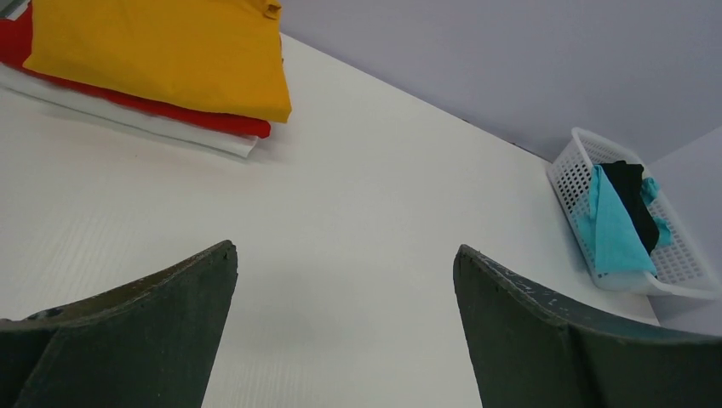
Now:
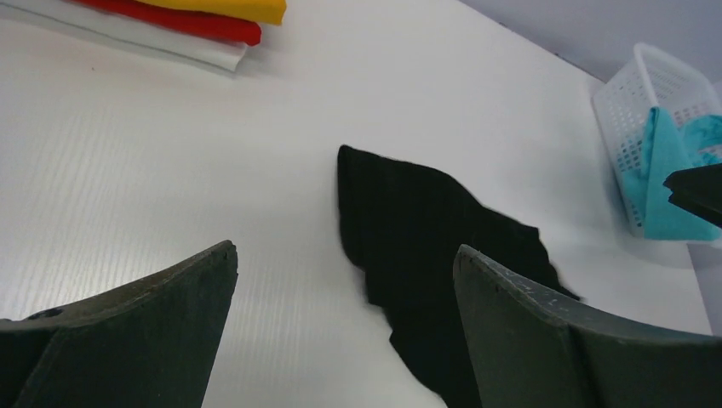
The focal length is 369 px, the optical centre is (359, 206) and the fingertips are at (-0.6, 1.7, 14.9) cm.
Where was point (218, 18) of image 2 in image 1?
[237, 118]
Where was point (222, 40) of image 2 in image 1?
[239, 134]
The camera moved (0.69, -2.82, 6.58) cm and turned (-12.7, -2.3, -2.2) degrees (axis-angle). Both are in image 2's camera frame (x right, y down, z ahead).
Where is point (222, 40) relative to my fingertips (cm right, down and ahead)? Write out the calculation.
Match in image 1: (239, 134)
Lens distortion: small
Corrected for the turn = (239, 134) rotated by (12.7, 2.3, 2.2) degrees = (252, 41)
Parallax in x = 252 − 222 = 30 px
Pixels from centre = 252 − 359 = -107 px
Depth = (focal length × move right − pixels from centre × move ahead) ÷ parallax = (369 × 0.69 − (-107) × 6.58) ÷ 30 = (254.61 − (-704.06)) ÷ 30 = 958.67 ÷ 30 = 32.0 cm
Right of the camera ≈ -12.0 cm
Down from the camera ≈ -14.6 cm
Offset = (right, down, depth) − fingertips = (-12.0, -14.6, 32.0) − (-0.6, 1.7, 14.9) = (-11.4, -16.3, 17.1) cm
If I closed now, would that point be between the fingertips? no
